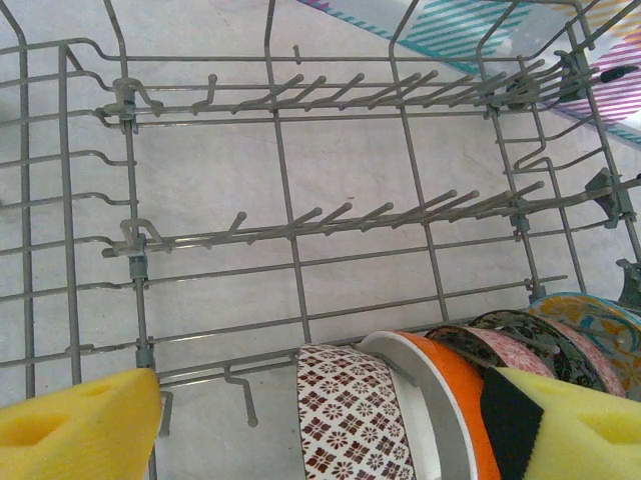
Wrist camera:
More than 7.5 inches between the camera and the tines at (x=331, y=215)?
Yes.

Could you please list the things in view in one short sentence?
There is a wire rack with prongs, a row of colourful bowls, two gripper fingertips, a pale surface and some patterned fabric.

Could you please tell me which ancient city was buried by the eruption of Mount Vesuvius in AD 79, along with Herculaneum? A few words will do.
The Roman city of Pompeii

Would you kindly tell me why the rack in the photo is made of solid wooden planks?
It's actually made of thin grey bars.

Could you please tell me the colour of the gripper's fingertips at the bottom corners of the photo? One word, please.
Yellow

